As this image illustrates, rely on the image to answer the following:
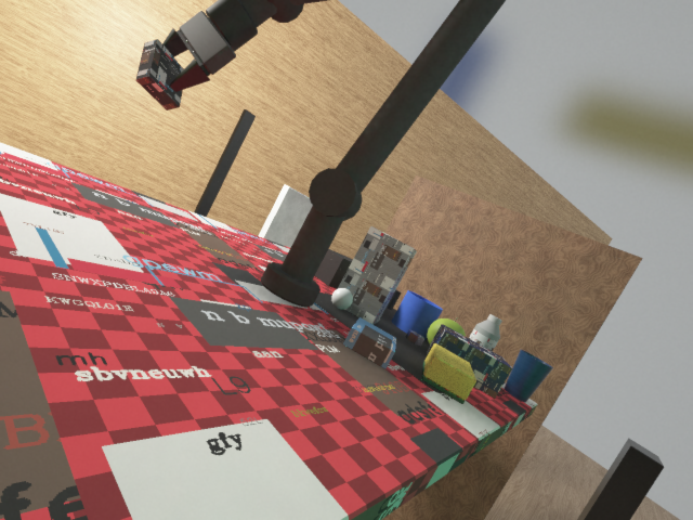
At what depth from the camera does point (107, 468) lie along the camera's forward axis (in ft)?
0.561

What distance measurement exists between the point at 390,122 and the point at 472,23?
0.184m

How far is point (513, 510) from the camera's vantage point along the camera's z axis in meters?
2.186

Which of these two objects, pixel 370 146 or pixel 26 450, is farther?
pixel 370 146

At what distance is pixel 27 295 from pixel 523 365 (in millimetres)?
783

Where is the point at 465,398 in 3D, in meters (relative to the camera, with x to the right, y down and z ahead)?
(0.167, 0.195, 0.531)

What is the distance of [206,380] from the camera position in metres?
0.275

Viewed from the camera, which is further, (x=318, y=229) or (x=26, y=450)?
(x=318, y=229)

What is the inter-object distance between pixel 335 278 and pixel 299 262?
0.984 feet

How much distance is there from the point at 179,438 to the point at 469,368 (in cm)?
46.8

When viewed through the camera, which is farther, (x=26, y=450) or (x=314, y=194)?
(x=314, y=194)

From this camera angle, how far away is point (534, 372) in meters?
0.745

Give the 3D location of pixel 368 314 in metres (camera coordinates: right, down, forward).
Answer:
(0.042, 0.104, 0.716)

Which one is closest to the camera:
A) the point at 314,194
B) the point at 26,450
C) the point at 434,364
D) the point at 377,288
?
the point at 26,450

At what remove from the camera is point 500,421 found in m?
0.549

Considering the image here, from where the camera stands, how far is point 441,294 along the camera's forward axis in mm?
1354

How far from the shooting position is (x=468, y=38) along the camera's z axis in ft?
1.835

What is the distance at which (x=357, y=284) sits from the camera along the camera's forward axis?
0.726 m

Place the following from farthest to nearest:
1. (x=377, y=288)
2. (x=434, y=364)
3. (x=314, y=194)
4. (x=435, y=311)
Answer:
(x=435, y=311) > (x=377, y=288) > (x=314, y=194) > (x=434, y=364)

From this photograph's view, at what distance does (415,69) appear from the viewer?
0.566 metres

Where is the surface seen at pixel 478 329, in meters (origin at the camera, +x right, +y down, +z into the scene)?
(0.302, 0.160, 0.867)

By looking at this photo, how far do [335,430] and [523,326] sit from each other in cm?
105.1

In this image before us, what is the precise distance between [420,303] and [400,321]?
6.1cm
